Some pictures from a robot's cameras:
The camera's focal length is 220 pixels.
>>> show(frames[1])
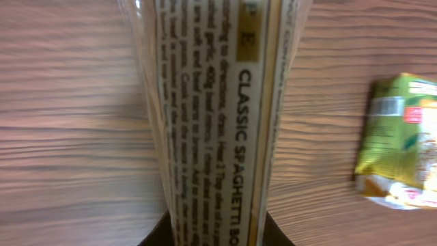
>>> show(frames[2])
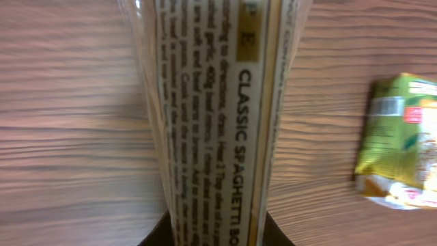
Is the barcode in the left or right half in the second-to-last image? Right
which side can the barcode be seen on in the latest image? Right
